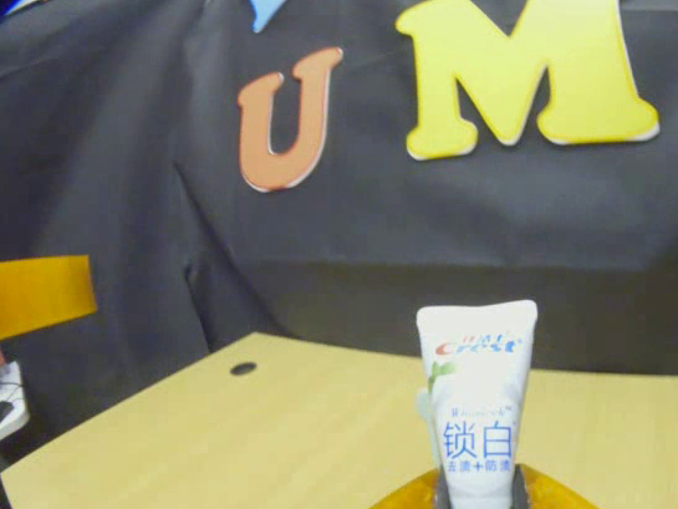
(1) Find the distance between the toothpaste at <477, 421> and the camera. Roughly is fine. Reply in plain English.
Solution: The z-distance from the camera to the toothpaste at <477, 421> is 0.11 m.
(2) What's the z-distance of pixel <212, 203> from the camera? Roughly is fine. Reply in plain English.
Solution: From where the picture was taken, pixel <212, 203> is about 0.95 m away.
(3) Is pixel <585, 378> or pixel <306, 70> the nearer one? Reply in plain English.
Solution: The nearer to the camera, of pixel <585, 378> and pixel <306, 70>, is pixel <585, 378>.
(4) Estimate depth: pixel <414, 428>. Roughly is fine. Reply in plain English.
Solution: Pixel <414, 428> sits 0.40 m from the camera.
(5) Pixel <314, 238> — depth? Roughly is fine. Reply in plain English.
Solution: The depth of pixel <314, 238> is 0.70 m.
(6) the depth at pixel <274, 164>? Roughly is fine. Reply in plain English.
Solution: The distance from the camera to pixel <274, 164> is 0.78 m.
